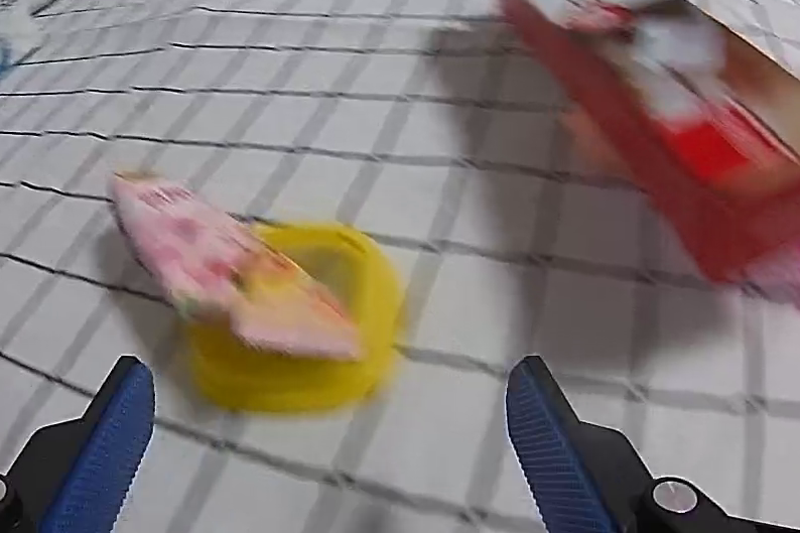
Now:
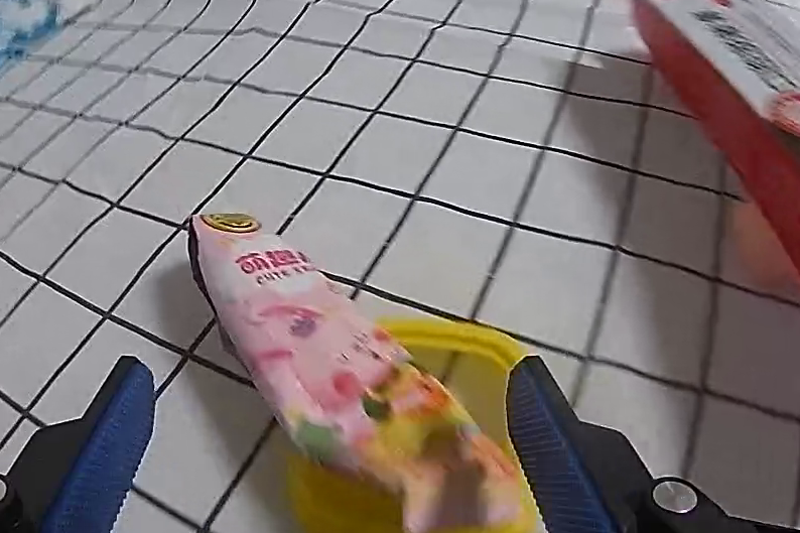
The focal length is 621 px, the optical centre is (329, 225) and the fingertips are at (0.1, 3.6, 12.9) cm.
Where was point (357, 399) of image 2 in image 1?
[225, 275]
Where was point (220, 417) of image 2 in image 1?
[142, 328]
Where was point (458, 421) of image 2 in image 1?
[301, 279]
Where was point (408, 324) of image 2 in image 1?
[283, 234]
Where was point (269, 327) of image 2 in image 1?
[163, 237]
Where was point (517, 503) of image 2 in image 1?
[359, 344]
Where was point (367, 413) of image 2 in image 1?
[233, 285]
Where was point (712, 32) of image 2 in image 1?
out of view
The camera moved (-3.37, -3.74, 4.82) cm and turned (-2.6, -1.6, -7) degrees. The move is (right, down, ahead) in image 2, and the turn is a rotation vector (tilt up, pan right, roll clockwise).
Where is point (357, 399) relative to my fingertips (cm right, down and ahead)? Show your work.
Match in image 1: (225, 275)
Lens distortion: small
With the camera's turn undone = (225, 275) rotated by (2.6, 1.6, 7) degrees = (239, 235)
Parallax in y = 235 - 399 = -164 px
Pixels from centre = 235 - 225 = 10 px
Depth = (focal length * move down - pixels from centre * move ahead) / parallax = (621 * (-3.74) - 10 * 4.82) / (-164) = (-2322.54 - 48.2) / (-164) = -2370.74 / (-164) = 14.5 cm
Right of the camera = (x - centre x) * depth / focal length = (357 - 329) * 14.5 / 621 = 0.7 cm
Down from the camera = (y - centre y) * depth / focal length = (399 - 225) * 14.5 / 621 = 4.1 cm
From the fingertips = (right, down, depth) - fingertips = (0.7, 4.1, 14.5) - (0.1, 3.6, 12.9) = (0.6, 0.5, 1.6) cm
Would closing now pinch that exact spot? maybe
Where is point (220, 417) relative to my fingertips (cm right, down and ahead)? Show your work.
Match in image 1: (142, 328)
Lens distortion: small
With the camera's turn undone = (142, 328) rotated by (2.6, 1.6, 7) degrees = (152, 276)
Parallax in y = 276 - 417 = -141 px
Pixels from centre = 276 - 225 = 51 px
Depth = (focal length * move down - pixels from centre * move ahead) / parallax = (621 * (-3.74) - 51 * 4.82) / (-141) = (-2322.54 - 245.82) / (-141) = -2568.36 / (-141) = 18.2 cm
Right of the camera ≈ -3.4 cm
Down from the camera ≈ 5.9 cm
From the fingertips = (right, down, depth) - fingertips = (-3.4, 5.9, 18.2) - (0.1, 3.6, 12.9) = (-3.5, 2.3, 5.3) cm
Would closing now pinch that exact spot? no
